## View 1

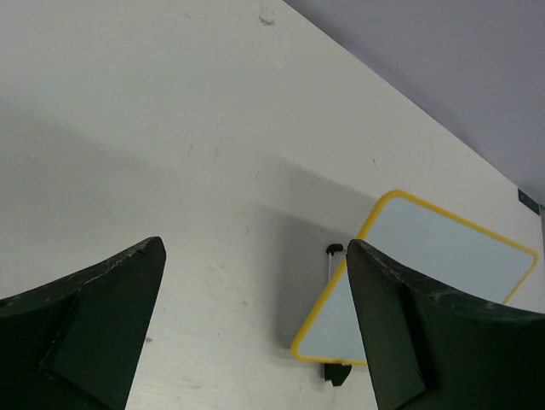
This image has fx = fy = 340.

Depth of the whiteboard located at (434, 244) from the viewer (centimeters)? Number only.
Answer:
35.9
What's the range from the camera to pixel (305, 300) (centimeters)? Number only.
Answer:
41.4
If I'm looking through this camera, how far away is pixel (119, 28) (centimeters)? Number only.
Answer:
35.8
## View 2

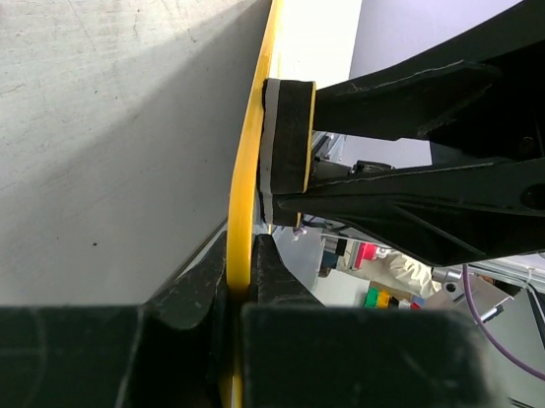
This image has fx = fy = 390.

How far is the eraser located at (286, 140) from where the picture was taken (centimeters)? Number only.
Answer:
12.2
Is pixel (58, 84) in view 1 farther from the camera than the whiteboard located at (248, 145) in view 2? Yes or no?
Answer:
Yes
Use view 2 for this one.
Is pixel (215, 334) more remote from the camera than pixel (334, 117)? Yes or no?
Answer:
No
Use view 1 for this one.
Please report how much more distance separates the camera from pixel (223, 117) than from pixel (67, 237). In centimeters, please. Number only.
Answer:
10.7
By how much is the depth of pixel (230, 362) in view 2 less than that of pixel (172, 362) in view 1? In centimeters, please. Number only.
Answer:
21.3
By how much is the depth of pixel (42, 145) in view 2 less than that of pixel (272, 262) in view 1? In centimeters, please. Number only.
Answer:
25.1
